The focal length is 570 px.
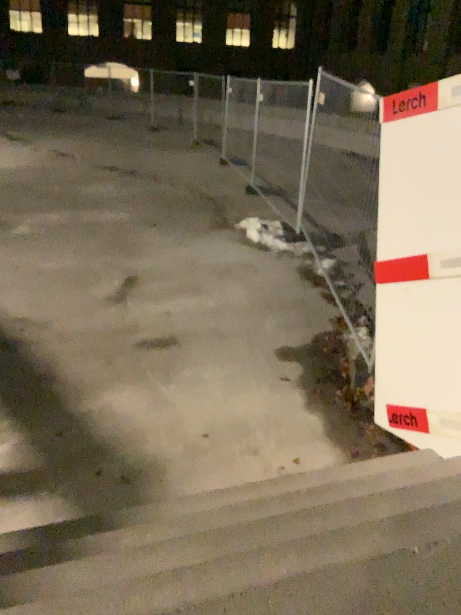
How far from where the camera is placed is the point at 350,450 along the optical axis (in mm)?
3551

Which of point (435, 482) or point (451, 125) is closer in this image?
point (435, 482)

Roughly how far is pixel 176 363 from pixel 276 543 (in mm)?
2461

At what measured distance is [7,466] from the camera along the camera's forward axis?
3272 millimetres

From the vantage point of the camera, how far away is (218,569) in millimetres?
1886

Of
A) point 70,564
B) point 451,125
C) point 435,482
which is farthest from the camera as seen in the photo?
point 451,125

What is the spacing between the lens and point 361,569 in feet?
5.76

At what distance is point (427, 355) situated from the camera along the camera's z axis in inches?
134

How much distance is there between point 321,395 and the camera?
413cm

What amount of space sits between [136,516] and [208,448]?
968 mm

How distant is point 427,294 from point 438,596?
1994mm

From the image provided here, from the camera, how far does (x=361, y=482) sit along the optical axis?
265 centimetres

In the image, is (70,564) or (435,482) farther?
(435,482)

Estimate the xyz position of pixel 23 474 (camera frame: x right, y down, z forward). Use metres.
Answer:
(-1.17, 0.94, 3.21)

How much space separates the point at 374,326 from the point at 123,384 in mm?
1819

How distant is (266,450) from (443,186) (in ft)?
6.10

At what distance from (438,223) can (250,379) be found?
1.81m

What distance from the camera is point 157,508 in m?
2.70

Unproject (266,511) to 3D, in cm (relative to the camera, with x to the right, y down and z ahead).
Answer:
(15, 88, 248)

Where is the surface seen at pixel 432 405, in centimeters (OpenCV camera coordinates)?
(119, 58, 338)

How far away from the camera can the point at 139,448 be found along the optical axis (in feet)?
11.5

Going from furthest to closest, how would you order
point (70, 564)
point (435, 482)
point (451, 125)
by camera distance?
point (451, 125)
point (435, 482)
point (70, 564)
